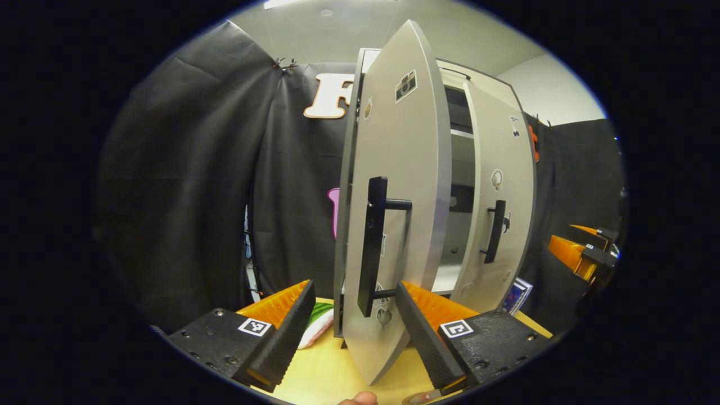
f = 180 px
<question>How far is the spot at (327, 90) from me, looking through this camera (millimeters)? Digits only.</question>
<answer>695</answer>
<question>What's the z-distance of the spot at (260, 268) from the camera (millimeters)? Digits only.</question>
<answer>741</answer>
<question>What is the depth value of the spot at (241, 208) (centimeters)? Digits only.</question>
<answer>64.5</answer>
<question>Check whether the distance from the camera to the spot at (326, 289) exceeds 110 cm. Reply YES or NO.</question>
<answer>NO.</answer>
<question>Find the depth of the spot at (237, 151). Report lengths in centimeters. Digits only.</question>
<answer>57.7</answer>
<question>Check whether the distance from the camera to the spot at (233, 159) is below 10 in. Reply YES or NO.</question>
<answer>NO.</answer>
